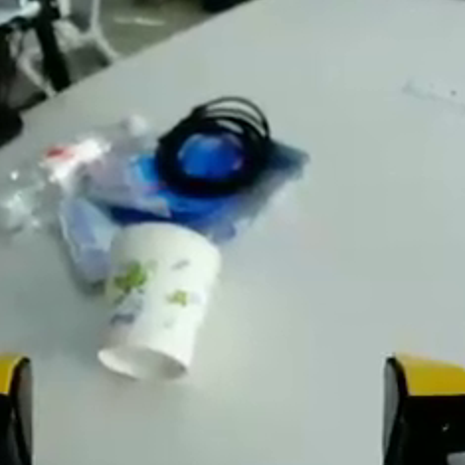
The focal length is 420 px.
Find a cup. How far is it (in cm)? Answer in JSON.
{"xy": [163, 266], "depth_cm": 24.1}
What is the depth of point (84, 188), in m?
0.37
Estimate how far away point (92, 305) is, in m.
0.29
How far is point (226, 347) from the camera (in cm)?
25.1
